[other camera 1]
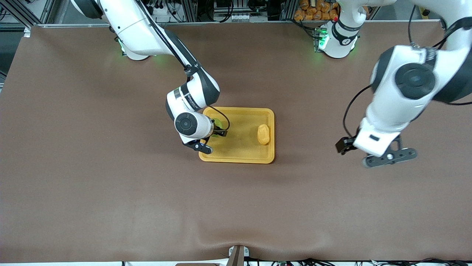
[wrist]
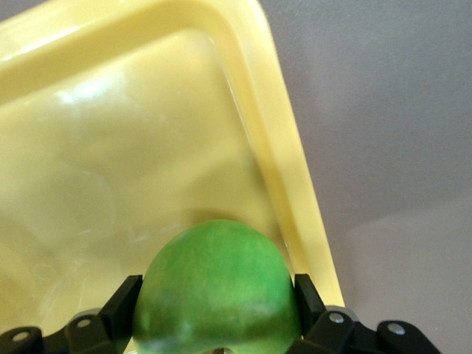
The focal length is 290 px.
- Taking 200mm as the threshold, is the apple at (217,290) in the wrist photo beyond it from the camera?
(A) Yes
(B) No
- (B)
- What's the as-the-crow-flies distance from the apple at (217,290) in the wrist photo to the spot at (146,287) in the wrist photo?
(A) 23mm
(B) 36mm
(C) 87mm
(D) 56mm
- (B)
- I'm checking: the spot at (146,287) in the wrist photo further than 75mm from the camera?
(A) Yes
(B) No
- (A)
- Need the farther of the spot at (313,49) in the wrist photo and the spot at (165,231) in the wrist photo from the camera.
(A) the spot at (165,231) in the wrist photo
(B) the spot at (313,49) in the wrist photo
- (A)
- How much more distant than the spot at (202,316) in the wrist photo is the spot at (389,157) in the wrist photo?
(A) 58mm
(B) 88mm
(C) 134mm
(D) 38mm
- (A)
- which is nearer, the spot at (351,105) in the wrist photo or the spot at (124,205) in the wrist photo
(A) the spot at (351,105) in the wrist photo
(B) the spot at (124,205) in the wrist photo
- (A)
